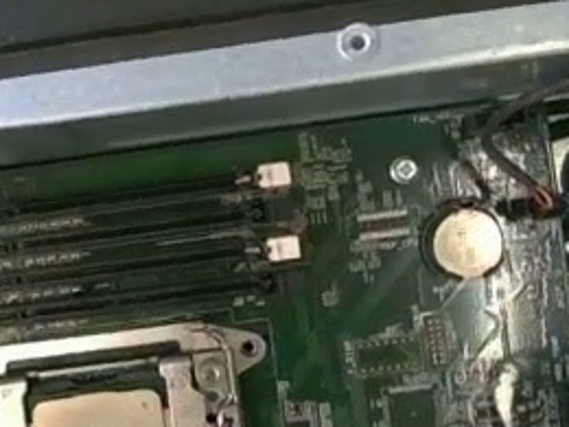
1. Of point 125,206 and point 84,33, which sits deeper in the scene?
Point 125,206
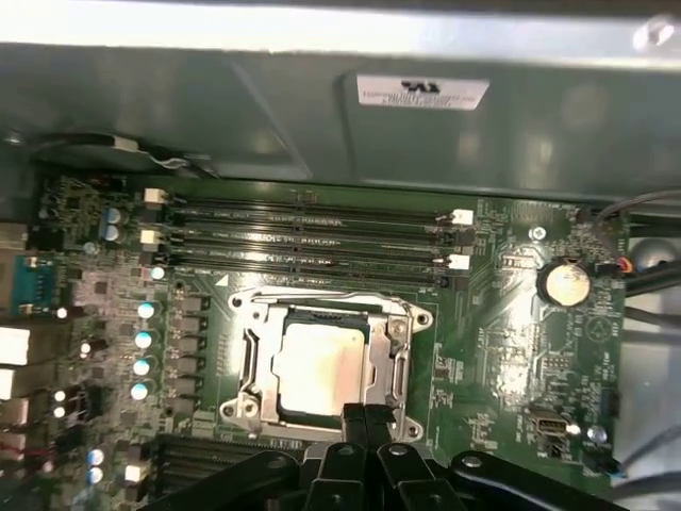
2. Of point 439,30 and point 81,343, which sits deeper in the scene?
Point 81,343
